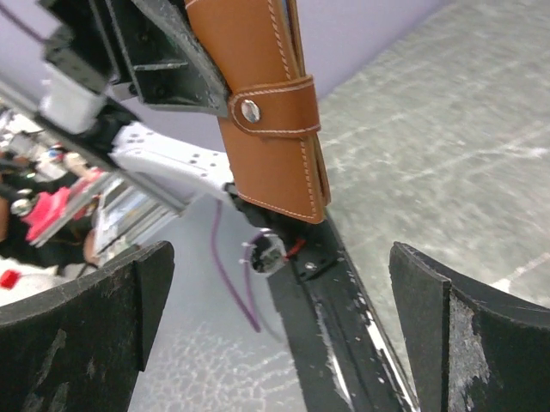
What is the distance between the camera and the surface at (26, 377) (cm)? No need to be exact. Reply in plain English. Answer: Along the camera's viewing axis, the surface at (26, 377) is 7 cm out.
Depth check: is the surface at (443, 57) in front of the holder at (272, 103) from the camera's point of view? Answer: No.
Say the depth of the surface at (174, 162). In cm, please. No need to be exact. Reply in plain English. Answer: The camera sees the surface at (174, 162) at a depth of 52 cm.
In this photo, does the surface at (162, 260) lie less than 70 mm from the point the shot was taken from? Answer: No.
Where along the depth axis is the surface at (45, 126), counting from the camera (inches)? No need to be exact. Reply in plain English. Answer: The camera sees the surface at (45, 126) at a depth of 20 in.
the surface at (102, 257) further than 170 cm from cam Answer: No.
